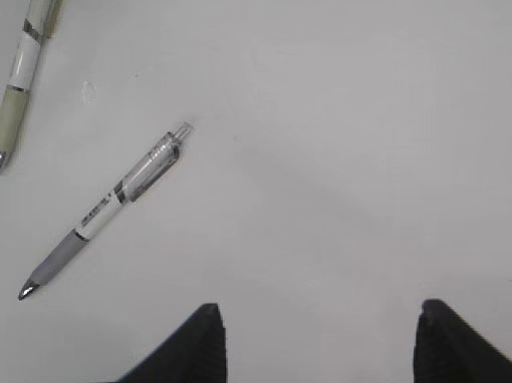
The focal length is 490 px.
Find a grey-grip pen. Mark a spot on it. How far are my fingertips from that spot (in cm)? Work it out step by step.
Where the fingertips would meet: pixel (318, 315), depth ≈ 12.1 cm
Grey-grip pen: pixel (105, 210), depth ≈ 30.8 cm
Forward = object depth - fingertip depth = 30.8 - 12.1 = 18.7 cm
Right of the fingertips ≈ -13.4 cm
Down from the fingertips ≈ -2.7 cm
Distance = sqrt(forward^2 + right^2 + down^2) = sqrt(18.7^2 + (-13.4)^2 + (-2.7)^2) = 23.2 cm
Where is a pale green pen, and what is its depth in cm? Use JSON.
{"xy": [25, 61], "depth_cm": 29.8}
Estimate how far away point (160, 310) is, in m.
0.325
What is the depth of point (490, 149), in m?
0.339
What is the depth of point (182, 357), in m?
0.090
